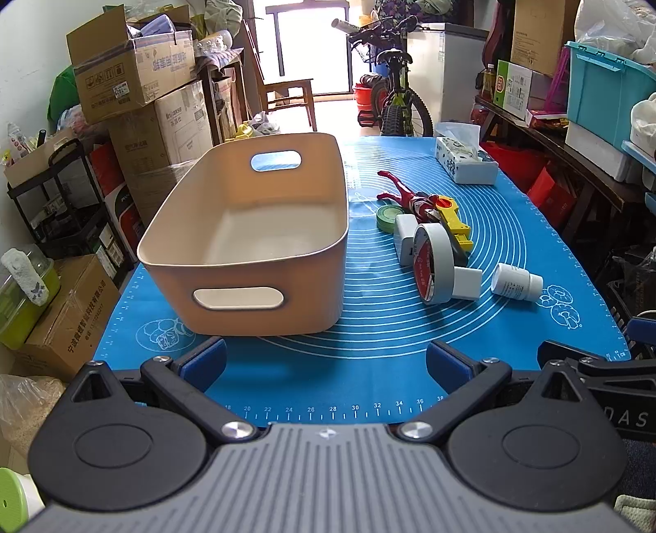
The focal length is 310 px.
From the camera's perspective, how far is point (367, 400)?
0.825 feet

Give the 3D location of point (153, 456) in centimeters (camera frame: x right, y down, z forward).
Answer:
(-3.5, 3.7, 4.5)

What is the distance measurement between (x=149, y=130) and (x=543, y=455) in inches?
44.74

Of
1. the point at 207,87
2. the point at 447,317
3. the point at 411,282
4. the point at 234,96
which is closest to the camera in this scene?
the point at 447,317

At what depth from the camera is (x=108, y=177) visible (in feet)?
2.928

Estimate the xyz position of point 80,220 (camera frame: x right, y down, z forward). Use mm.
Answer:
(-907, -176, 836)

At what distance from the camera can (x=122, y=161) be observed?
89.8cm

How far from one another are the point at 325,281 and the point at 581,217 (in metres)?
0.865

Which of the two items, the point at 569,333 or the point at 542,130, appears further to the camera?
the point at 542,130

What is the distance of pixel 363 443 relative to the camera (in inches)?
2.14

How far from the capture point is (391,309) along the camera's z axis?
1.070ft

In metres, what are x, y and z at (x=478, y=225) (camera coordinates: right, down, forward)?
(0.230, -0.067, 0.431)

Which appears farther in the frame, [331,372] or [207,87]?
[207,87]

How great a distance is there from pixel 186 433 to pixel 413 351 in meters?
0.261

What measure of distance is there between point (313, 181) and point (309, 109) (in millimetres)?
1722

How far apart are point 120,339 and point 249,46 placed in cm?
195.2

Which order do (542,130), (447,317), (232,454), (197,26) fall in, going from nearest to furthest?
(232,454) < (447,317) < (542,130) < (197,26)

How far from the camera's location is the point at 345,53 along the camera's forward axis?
2.606 metres

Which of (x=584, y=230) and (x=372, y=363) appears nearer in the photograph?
(x=372, y=363)

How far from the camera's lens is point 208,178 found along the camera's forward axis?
0.420 metres

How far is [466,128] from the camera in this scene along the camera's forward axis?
0.480 meters

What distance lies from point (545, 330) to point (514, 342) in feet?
0.163

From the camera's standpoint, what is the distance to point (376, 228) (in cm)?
43.5
